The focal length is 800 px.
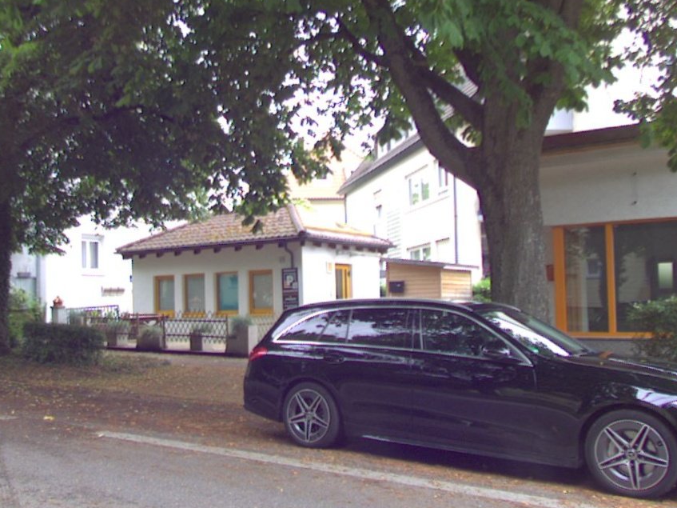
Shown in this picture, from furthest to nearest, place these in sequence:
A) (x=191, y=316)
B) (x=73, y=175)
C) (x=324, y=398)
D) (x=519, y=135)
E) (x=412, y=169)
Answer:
(x=412, y=169) > (x=191, y=316) > (x=73, y=175) > (x=519, y=135) > (x=324, y=398)

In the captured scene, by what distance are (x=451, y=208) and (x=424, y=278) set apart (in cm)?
630

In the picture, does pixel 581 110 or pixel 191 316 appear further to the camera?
pixel 191 316

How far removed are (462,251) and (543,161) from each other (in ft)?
53.6

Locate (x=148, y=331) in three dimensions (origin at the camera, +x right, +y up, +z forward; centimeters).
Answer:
(-561, -223, 2296)

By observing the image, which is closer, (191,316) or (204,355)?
(204,355)

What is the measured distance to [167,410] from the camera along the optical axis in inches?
409

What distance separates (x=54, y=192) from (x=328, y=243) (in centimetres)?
737

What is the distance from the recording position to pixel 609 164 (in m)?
14.3

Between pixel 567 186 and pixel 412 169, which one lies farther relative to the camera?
pixel 412 169

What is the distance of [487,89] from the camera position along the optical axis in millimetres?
10056

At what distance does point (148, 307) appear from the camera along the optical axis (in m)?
23.0

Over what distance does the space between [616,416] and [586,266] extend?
10.4 metres

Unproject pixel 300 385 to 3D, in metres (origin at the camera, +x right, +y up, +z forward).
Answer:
(-0.39, -1.28, 8.00)

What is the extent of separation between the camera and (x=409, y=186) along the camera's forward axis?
3173 centimetres

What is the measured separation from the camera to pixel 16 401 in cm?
1084

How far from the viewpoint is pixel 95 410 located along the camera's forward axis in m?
10.1

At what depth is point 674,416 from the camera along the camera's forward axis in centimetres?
617

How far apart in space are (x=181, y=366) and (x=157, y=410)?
18.6 feet

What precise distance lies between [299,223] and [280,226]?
0.81m

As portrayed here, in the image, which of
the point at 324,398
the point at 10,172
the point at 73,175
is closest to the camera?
the point at 324,398

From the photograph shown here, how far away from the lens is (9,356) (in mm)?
14993

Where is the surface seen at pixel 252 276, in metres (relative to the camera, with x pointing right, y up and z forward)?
(-2.34, -0.58, 21.25)
